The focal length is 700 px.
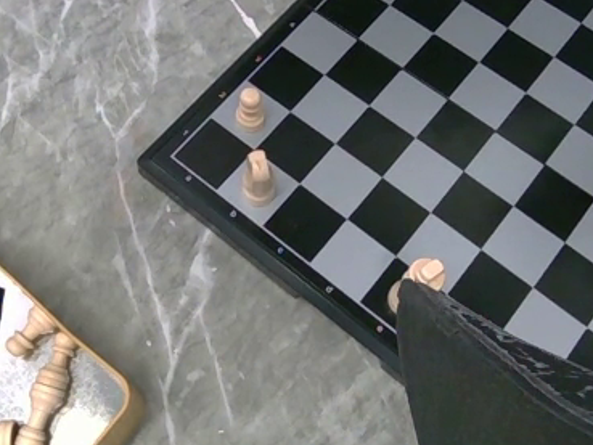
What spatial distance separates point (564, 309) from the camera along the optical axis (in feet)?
1.20

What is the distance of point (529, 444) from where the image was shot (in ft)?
0.29

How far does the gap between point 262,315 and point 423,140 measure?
131 mm

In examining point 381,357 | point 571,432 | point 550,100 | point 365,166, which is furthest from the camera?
point 550,100

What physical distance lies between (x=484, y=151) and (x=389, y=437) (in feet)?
0.53

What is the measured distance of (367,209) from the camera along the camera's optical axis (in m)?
0.37

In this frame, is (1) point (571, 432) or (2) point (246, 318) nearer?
(1) point (571, 432)

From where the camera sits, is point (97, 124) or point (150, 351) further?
point (97, 124)

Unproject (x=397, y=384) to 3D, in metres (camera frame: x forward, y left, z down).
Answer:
(0.359, -0.050, 0.082)

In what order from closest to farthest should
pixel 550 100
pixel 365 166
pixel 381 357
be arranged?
pixel 381 357 < pixel 365 166 < pixel 550 100

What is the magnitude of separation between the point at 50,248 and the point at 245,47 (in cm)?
16.8

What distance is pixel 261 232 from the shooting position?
0.36 m

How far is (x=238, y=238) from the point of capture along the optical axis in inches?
14.34

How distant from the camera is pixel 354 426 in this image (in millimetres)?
350

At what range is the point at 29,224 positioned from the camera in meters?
0.37

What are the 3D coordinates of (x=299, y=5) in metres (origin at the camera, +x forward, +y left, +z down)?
(0.419, -0.001, -0.131)

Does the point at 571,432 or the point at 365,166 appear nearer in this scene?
the point at 571,432

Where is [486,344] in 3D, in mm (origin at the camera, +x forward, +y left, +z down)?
(107, -28, 18)

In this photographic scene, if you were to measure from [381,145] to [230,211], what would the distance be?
92 mm

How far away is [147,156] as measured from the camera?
0.38 m

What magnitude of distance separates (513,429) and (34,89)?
375 mm

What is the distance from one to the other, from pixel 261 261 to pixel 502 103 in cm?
16.5

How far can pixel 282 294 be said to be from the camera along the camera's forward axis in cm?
37.1
